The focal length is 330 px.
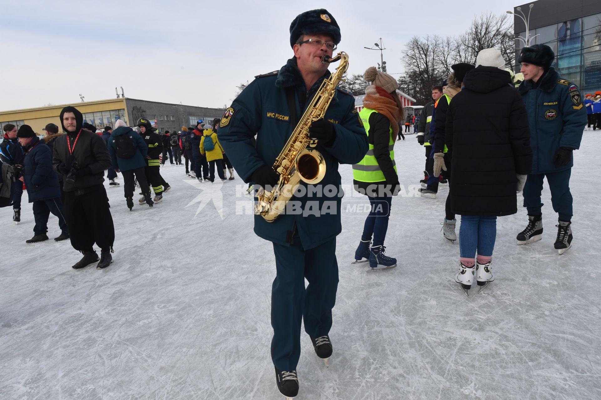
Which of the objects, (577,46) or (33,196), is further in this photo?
(577,46)

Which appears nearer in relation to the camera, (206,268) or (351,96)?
(351,96)

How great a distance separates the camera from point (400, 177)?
858 centimetres

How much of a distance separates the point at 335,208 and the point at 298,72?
2.65 feet

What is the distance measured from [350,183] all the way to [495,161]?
223 inches

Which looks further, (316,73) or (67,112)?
(67,112)

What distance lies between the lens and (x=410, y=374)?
2.04 m

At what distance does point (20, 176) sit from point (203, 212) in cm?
471

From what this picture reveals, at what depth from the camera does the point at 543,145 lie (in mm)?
3525

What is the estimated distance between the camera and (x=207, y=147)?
10.0 m

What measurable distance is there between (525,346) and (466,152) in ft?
4.92

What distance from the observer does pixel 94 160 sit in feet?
13.7

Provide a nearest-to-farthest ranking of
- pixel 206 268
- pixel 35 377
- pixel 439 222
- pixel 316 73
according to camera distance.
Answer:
pixel 316 73 < pixel 35 377 < pixel 206 268 < pixel 439 222

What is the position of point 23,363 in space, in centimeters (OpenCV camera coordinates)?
(-202, 119, 243)

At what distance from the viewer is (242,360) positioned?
227 cm

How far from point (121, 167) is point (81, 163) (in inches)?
132

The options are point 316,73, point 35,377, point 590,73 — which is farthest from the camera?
point 590,73

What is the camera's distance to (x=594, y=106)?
15.9m

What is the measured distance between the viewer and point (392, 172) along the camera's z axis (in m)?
3.26

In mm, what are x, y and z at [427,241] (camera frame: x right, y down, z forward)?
(1614, 525, 4250)

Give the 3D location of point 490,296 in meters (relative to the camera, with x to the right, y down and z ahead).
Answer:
(1.64, 0.83, 2.86)

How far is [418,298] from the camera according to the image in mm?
2908

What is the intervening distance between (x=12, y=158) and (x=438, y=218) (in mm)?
7898
